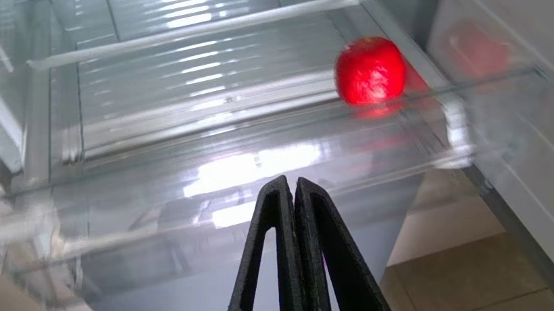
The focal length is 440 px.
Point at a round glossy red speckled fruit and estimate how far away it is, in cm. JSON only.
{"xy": [369, 65], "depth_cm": 49.0}
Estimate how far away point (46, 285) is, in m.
0.405
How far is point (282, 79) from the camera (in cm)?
62.5
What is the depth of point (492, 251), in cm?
134.9
